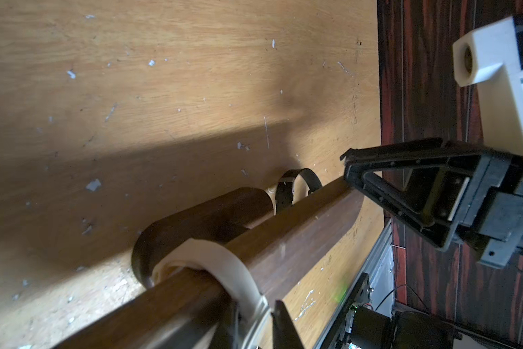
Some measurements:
Give the fingertip-relative position of the pale rubber strap @ <201, 255>, gripper frame. In cm, please. Roughly is fine.
Answer:
left: 2 cm, up: 2 cm and forward: 1 cm
Lateral shift needed to align the end effector with the black strap @ <285, 184> in cm? Roughly is fine.
Answer:
right: 4 cm
How far forward is the black strap @ <285, 184>, measured from the fingertips along where the gripper points in cm? Roughly is fine.
Answer:
16 cm
